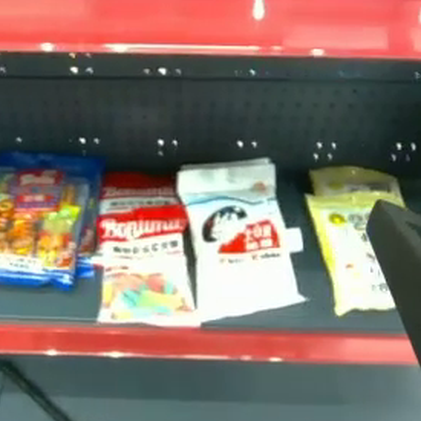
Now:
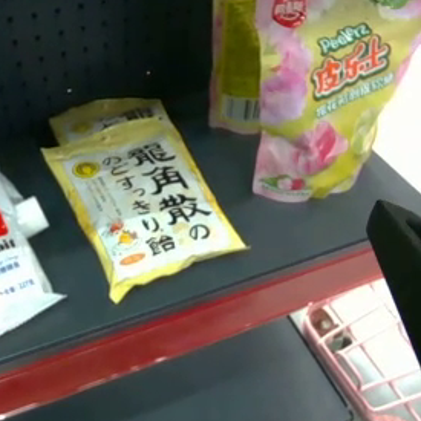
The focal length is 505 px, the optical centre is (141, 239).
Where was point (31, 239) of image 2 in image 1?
[291, 255]
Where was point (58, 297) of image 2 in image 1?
[304, 299]
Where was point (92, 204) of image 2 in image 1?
[336, 244]
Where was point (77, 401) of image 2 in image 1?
[244, 376]
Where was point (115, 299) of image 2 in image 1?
[338, 313]
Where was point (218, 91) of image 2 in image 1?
out of view
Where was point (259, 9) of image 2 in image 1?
out of view
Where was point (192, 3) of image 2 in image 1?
out of view
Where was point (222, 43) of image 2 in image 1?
out of view
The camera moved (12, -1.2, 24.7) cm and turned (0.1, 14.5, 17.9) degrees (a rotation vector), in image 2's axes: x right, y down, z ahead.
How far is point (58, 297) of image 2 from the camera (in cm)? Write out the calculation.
Match in image 1: (304, 299)
Lens distortion: small
With the camera's turn undone = (304, 299) rotated by (-0.1, -14.5, -17.9) degrees = (183, 266)
Parallax in x = 183 − 58 = 125 px
Pixels from centre = 183 − 141 = 42 px
Depth = (focal length × move right − pixels from centre × move ahead) ÷ parallax = (505 × 12 − 42 × 24.7) ÷ 125 = (6060 − 1037.4) ÷ 125 = 5022.6 ÷ 125 = 40.2 cm
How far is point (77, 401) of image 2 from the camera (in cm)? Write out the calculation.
Match in image 1: (244, 376)
Lens distortion: small
With the camera's turn undone = (244, 376) rotated by (-0.1, -14.5, -17.9) degrees = (153, 355)
Parallax in x = 153 − 77 = 76 px
Pixels from centre = 153 − 141 = 12 px
Depth = (focal length × move right − pixels from centre × move ahead) ÷ parallax = (505 × 12 − 12 × 24.7) ÷ 76 = (6060 − 296.4) ÷ 76 = 5763.6 ÷ 76 = 75.8 cm
